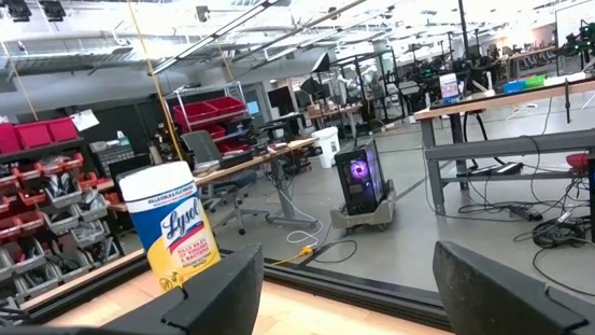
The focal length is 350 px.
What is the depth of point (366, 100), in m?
4.775
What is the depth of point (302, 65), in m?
4.969
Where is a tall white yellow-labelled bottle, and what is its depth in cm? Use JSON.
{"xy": [159, 193], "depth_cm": 50.3}
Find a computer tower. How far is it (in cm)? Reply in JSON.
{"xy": [358, 165], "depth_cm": 250.7}
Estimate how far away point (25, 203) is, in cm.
183.3
